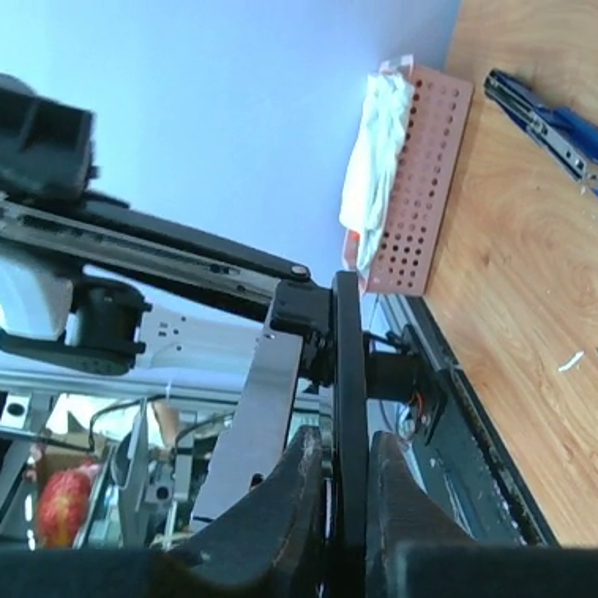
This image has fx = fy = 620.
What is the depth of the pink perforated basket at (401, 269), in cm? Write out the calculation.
Actual size ≈ 26.7 cm
Edge pixels: (399, 292), (436, 71)
Apparent size = √((436 - 399)² + (292 - 71)²) = 224 px
Distance from the camera = focal length × actual size / apparent size = 620 × 26.7 / 224 = 73.9 cm
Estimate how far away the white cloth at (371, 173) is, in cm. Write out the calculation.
Actual size ≈ 20.4 cm
Edge pixels: (358, 232), (394, 74)
Apparent size = √((394 - 358)² + (232 - 74)²) = 162 px
Distance from the camera = focal length × actual size / apparent size = 620 × 20.4 / 162 = 78.1 cm
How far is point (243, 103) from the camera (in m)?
0.878
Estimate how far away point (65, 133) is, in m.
0.253
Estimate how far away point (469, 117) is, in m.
0.736
